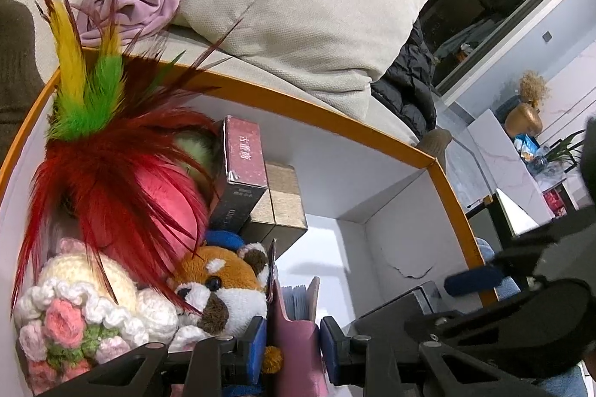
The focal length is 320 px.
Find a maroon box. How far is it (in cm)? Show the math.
Pixel: (241, 182)
Endpoints: (220, 172), (266, 179)
Span in the image = √((266 − 220)² + (179 − 172)²) = 47 px
Actual span ≈ 2.6 cm
Depth = focal length × actual span / span in the image = 320 × 2.6 / 47 = 17.7 cm
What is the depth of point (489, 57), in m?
1.90
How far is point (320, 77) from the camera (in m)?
0.40
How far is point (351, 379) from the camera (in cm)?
9.7
